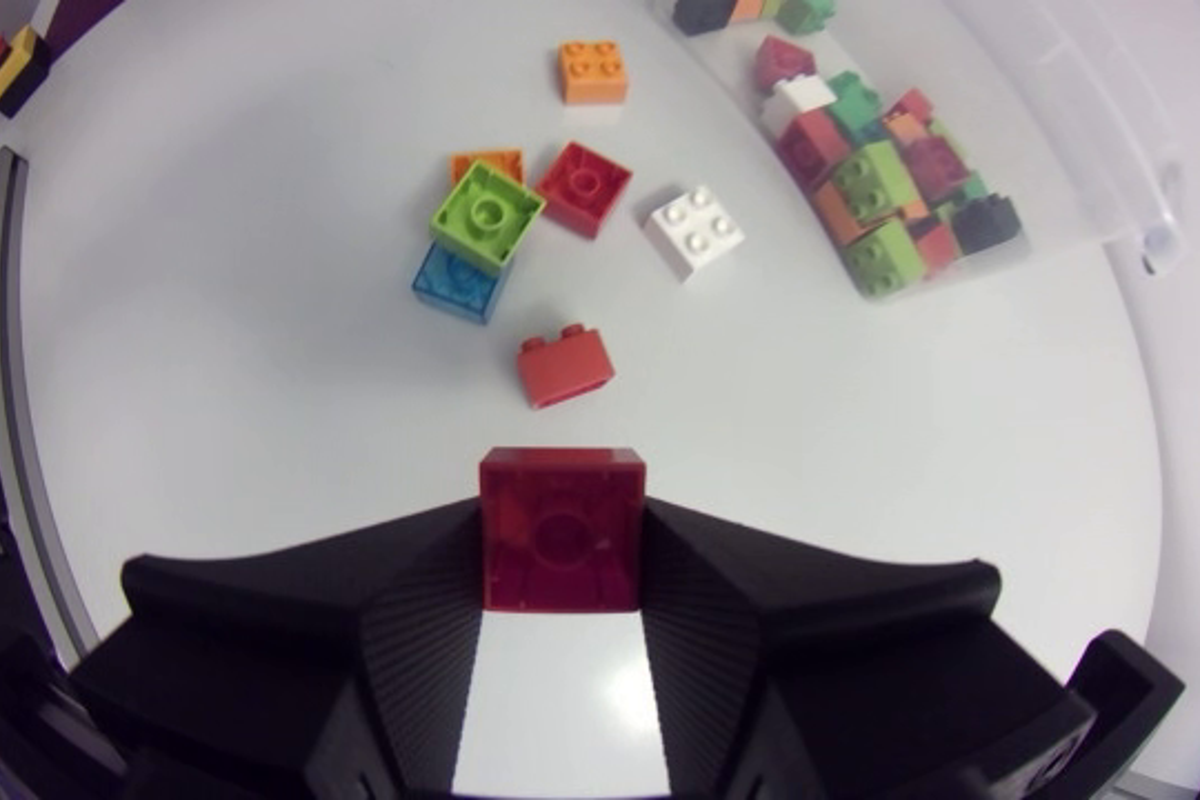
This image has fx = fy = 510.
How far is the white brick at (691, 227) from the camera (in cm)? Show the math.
Physical span ≈ 3.2 cm
Opposite edges: (673, 200), (714, 261)
Span in the image = sqrt((714 - 673)^2 + (261 - 200)^2) = 73 px
Depth = focal length * physical span / span in the image = 510 * 3.2 / 73 = 22.4 cm
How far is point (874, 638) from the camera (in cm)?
3.8
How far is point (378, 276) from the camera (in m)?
0.213
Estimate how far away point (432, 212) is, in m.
0.221
